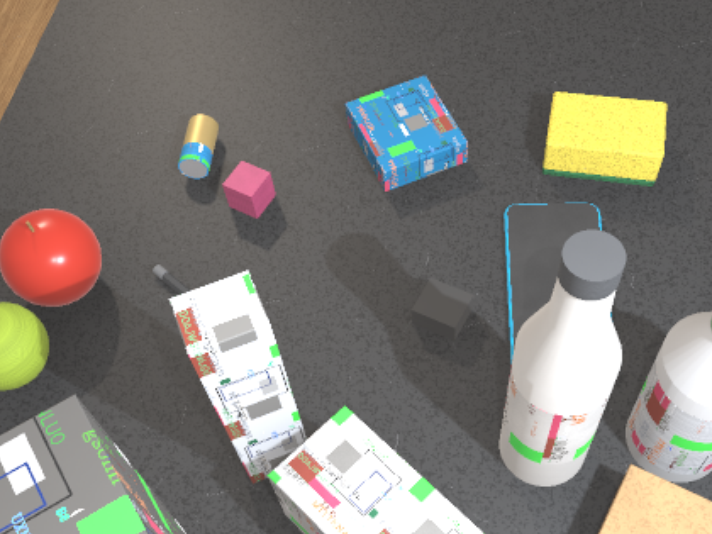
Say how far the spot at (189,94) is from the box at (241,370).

~416 mm

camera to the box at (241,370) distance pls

~486 mm

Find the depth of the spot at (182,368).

~667 mm

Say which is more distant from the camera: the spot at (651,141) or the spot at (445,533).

the spot at (651,141)

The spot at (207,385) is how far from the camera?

~485 mm

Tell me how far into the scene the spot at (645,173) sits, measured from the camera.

~719 mm

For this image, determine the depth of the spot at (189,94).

~832 mm

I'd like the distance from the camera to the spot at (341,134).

~789 mm

